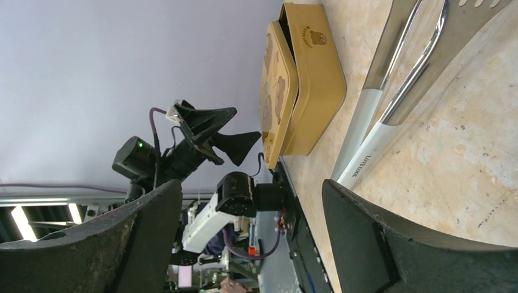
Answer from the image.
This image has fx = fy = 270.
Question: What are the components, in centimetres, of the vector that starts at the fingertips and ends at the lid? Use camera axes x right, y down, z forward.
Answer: (3.2, -11.4, 21.7)

